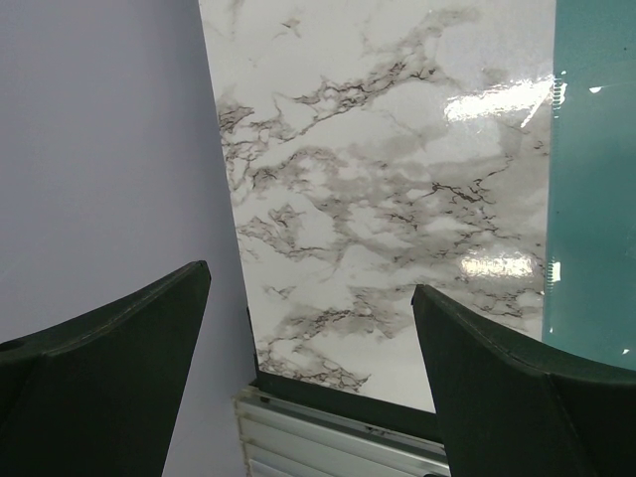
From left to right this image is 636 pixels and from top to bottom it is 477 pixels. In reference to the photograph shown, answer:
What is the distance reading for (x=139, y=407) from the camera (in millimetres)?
100

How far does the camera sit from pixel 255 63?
28.9 cm

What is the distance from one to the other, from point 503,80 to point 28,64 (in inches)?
11.21

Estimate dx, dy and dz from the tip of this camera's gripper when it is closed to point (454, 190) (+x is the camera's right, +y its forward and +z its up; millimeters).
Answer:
(86, 81, 50)

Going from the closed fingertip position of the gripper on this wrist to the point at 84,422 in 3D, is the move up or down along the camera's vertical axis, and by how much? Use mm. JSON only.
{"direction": "down", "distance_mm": 17}

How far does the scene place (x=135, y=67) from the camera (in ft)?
0.979

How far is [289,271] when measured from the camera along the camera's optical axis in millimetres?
317

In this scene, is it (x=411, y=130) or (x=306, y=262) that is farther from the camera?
(x=306, y=262)

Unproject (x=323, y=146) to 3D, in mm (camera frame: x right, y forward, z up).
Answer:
(2, 273, 68)

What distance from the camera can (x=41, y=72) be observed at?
0.248m

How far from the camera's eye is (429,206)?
0.241 metres

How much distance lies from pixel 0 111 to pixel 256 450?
358mm

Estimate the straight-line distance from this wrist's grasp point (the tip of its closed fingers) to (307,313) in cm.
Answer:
17.2

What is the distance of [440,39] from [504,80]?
0.043 metres

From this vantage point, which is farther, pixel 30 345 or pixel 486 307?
pixel 486 307

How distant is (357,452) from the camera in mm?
324

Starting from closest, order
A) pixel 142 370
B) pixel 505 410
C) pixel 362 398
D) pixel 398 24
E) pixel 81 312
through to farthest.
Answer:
pixel 505 410
pixel 142 370
pixel 398 24
pixel 81 312
pixel 362 398

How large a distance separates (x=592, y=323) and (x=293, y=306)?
20.6 cm

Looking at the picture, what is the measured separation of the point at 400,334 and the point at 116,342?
21.5 centimetres

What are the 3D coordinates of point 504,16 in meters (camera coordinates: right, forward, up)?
(0.094, 0.197, 0.116)

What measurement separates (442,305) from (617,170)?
0.138 meters

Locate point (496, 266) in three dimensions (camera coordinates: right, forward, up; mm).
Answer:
(103, 227, -14)

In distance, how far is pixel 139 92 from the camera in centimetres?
30.2

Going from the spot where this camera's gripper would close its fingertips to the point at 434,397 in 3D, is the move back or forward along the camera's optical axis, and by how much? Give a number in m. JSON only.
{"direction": "back", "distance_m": 0.027}

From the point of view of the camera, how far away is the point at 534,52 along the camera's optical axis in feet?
0.634

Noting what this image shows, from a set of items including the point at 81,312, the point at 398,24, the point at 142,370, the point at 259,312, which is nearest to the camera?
the point at 142,370

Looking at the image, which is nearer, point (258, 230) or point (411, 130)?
point (411, 130)
